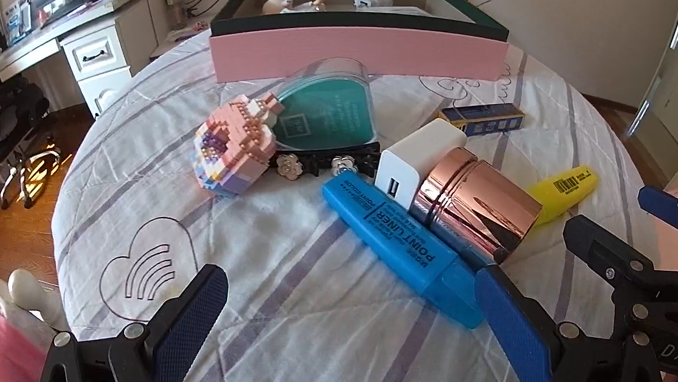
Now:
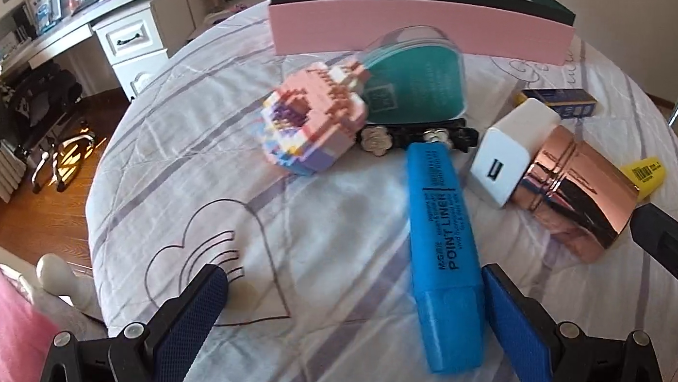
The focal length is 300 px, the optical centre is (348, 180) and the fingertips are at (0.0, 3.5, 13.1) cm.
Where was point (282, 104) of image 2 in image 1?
[210, 134]
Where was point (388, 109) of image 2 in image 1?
[303, 135]
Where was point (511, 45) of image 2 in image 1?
[442, 64]
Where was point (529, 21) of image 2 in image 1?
[460, 40]
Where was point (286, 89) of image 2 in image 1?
[213, 121]
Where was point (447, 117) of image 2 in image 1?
[357, 143]
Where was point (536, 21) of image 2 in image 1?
[467, 40]
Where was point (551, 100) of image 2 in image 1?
[472, 117]
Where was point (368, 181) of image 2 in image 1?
[281, 201]
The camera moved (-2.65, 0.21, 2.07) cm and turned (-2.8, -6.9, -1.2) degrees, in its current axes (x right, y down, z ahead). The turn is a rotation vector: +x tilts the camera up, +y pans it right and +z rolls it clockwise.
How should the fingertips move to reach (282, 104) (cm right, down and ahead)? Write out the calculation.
Match in image 1: (210, 134)
Lens distortion: too large to triangulate
Depth ~ 14.3 cm
Right of the camera ~ -3.3 cm
Down from the camera ~ -3.8 cm
From the fingertips = (right, down, depth) - fingertips = (-3.3, -3.8, 14.3) - (0.0, 3.5, 13.1) = (-3.3, -7.3, 1.2) cm
Between the fingers? no
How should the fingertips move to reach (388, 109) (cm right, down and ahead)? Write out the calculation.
Match in image 1: (303, 135)
Lens distortion: small
Without the rotation = (303, 135) rotated by (2.8, 6.9, 1.2) degrees = (340, 120)
Parallax in x = 340 - 388 = -48 px
Pixels from centre = 340 - 348 = -8 px
Depth = (focal length * move right - pixels from centre * move ahead) / parallax = (300 * (-2.65) - (-8) * 2.07) / (-48) = (-795 - (-16.56)) / (-48) = -778.44 / (-48) = 16.2 cm
Right of the camera = (x - centre x) * depth / focal length = (388 - 348) * 16.2 / 300 = 2.2 cm
Down from the camera = (y - centre y) * depth / focal length = (109 - 180) * 16.2 / 300 = -3.8 cm
From the fingertips = (right, down, depth) - fingertips = (2.2, -3.8, 16.2) - (0.0, 3.5, 13.1) = (2.2, -7.3, 3.1) cm
Between the fingers? no
